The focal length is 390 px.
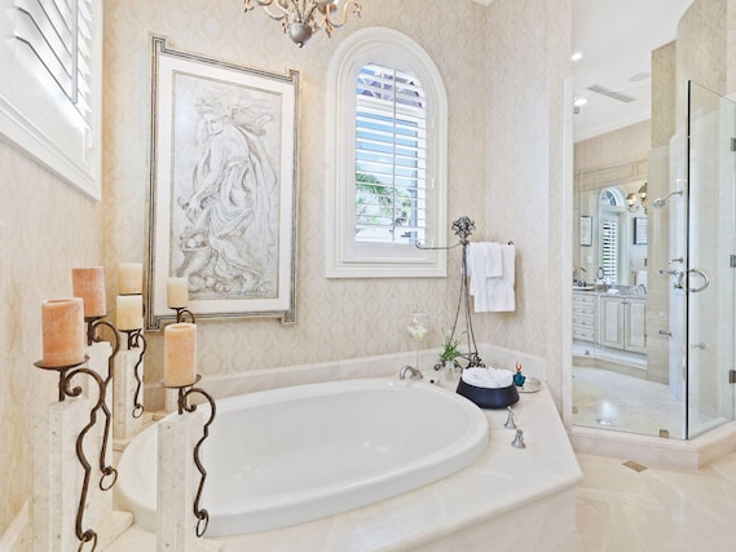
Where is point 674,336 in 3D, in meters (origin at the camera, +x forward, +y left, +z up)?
(2.79, -2.22, -0.44)

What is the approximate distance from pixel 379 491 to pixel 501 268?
1750mm

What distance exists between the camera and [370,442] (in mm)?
2119

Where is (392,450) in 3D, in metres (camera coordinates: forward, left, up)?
(2.09, -0.13, -0.94)

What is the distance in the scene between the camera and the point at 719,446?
2.21 m

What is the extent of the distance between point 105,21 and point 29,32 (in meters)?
1.21

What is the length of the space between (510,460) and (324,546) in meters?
0.78

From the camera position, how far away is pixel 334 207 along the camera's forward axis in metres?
2.32

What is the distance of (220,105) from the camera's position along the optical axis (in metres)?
2.02

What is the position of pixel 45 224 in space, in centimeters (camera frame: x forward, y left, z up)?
(103, 85, 14)

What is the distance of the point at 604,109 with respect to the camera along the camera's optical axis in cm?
239

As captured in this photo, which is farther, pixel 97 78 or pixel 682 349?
pixel 682 349

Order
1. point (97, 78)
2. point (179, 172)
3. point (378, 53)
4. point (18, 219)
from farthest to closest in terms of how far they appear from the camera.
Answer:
1. point (378, 53)
2. point (179, 172)
3. point (97, 78)
4. point (18, 219)

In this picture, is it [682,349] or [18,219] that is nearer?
[18,219]

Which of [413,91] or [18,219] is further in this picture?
[413,91]

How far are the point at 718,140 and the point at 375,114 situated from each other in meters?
2.22

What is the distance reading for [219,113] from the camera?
2.02m

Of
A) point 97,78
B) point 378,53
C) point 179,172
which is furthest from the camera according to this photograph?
point 378,53

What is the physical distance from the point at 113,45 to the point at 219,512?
2053mm

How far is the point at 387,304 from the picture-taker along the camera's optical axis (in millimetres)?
2536

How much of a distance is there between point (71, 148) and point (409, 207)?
5.92ft

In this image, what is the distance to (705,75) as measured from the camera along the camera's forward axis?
2793 mm

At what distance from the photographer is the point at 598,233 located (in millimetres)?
2971
